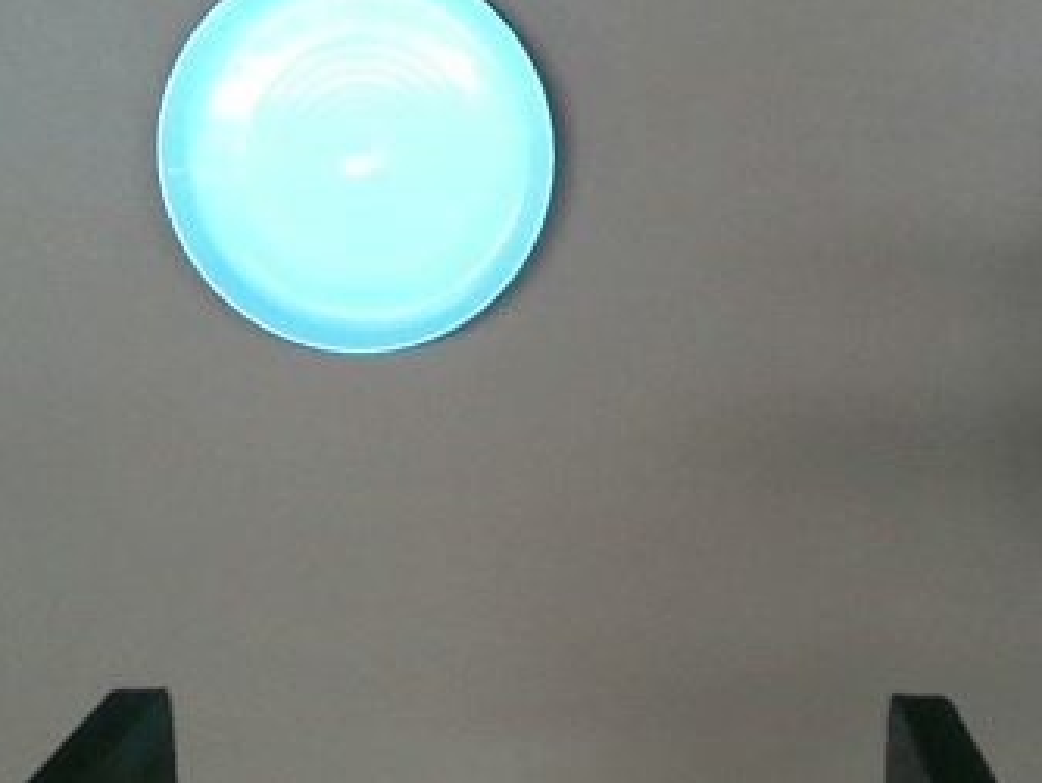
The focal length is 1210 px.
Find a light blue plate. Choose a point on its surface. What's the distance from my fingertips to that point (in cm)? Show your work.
Where the fingertips would meet: pixel (529, 763), depth ≈ 16.4 cm
Light blue plate: pixel (357, 135), depth ≈ 57.6 cm
Ahead = object depth − fingertip depth = 57.6 − 16.4 = 41.2 cm
Right of the fingertips ≈ -10.8 cm
Down from the fingertips ≈ -14.4 cm
Total distance = √(ahead² + right² + down²) = √(41.2² + (-10.8)² + (-14.4)²) = 45.0 cm
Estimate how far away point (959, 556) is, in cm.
60.2
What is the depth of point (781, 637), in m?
0.609
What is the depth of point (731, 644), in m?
0.610
